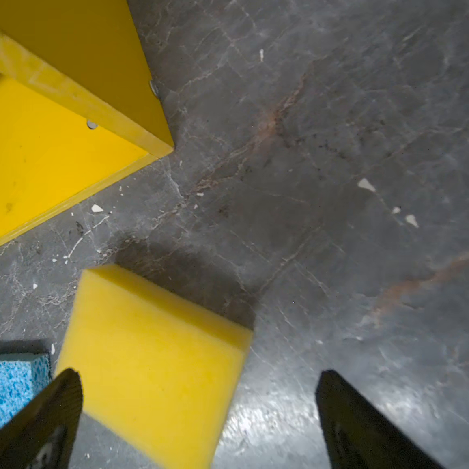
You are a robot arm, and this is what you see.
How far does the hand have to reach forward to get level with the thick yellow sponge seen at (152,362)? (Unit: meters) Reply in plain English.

0.033 m more.

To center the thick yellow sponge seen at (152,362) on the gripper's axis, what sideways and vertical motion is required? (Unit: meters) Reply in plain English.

Shift 0.022 m left and 0.032 m down.

